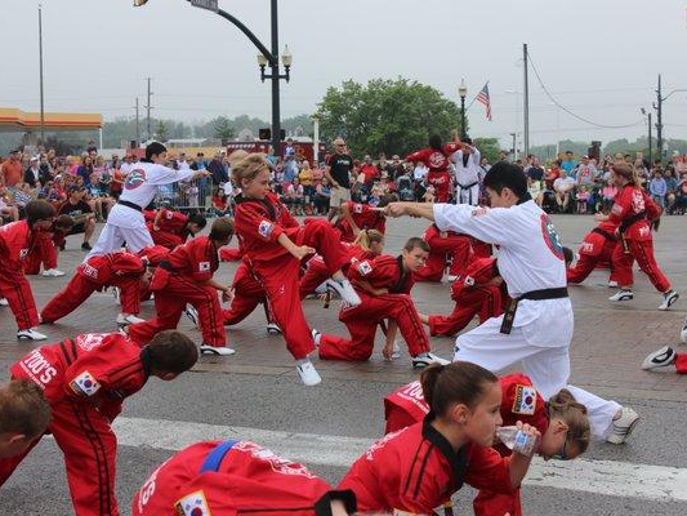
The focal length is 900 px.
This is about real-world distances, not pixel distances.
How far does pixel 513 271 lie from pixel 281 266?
8.60ft

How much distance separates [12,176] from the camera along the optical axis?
22.2 metres

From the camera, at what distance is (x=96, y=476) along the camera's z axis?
463cm

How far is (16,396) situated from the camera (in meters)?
3.83

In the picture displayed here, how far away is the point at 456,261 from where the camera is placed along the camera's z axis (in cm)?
1306

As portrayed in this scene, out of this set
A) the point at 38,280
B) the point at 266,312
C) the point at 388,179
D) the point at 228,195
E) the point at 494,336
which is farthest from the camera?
the point at 388,179

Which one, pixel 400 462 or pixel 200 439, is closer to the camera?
pixel 400 462

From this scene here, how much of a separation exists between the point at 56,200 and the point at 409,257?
16210 mm

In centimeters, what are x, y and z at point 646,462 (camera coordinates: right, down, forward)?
(187, 126, 560)

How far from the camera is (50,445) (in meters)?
6.24

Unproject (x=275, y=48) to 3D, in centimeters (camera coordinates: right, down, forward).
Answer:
(-186, -569, 2459)

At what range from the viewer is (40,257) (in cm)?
1436

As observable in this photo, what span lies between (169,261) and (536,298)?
4.55 m

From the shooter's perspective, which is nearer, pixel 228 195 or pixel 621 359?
pixel 621 359

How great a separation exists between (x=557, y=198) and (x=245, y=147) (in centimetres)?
1779

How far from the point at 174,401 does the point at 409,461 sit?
13.8 ft

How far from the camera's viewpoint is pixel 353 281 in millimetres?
8203

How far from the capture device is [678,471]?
541 centimetres

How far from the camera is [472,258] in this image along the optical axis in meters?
12.8

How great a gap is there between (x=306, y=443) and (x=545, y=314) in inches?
72.7

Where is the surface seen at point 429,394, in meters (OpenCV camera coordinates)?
(0.36, 0.56, 3.74)

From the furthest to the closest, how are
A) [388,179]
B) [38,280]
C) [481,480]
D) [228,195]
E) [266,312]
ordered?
[388,179], [228,195], [38,280], [266,312], [481,480]

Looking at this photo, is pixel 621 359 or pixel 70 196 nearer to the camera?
pixel 621 359
